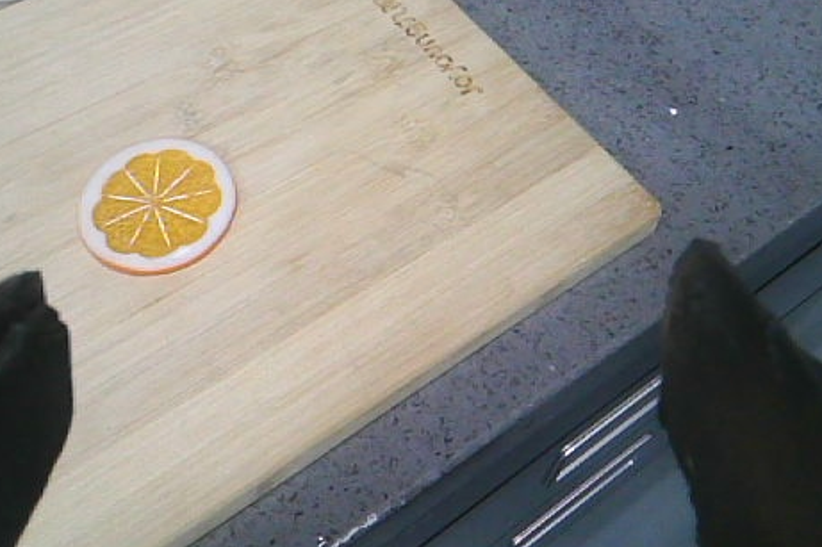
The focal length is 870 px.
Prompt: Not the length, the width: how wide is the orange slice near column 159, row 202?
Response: 5.6 centimeters.

